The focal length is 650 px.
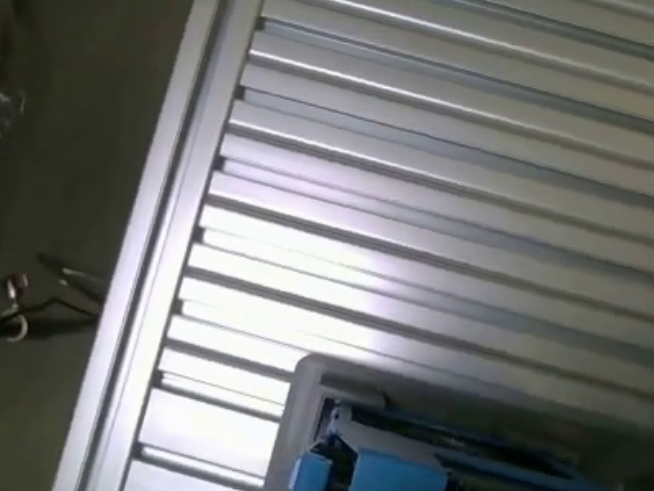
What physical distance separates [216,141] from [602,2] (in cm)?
22.2

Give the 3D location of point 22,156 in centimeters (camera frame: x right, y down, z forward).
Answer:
(-56.0, -16.3, 121.0)

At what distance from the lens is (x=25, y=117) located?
121.9 cm

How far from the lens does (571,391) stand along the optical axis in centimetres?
32.7

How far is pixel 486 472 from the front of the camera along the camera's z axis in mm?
206

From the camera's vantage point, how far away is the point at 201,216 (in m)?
0.350

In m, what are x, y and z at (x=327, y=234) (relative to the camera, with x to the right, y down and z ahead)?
(0.001, -0.005, 0.345)

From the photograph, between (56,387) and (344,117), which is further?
(56,387)

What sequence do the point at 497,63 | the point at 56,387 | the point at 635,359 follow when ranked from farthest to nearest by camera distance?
the point at 56,387 > the point at 497,63 > the point at 635,359

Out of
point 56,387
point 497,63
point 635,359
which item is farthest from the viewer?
point 56,387

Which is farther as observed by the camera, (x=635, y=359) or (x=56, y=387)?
(x=56, y=387)

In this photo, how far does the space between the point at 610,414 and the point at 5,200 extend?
1.159 meters

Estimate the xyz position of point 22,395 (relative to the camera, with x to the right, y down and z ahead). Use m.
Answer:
(-0.558, 0.275, 1.176)

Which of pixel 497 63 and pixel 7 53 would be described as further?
pixel 7 53

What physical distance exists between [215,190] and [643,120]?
23.2 centimetres

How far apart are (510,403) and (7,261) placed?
1.100 metres

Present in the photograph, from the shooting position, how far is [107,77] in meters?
1.216

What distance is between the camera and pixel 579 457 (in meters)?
0.323

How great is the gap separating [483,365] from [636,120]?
0.155m

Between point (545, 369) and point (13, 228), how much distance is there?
110.9 centimetres

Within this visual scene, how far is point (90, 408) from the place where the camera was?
340mm

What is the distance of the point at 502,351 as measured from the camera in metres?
0.331

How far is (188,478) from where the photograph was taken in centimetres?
33.4
